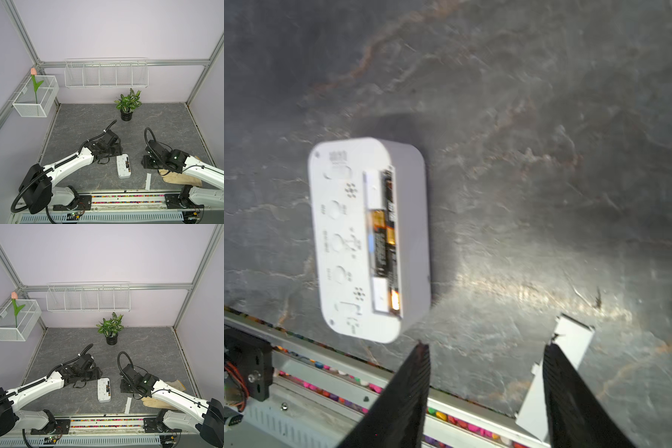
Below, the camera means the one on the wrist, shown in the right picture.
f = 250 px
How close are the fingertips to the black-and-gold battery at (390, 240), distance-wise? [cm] Roughly 10.6 cm
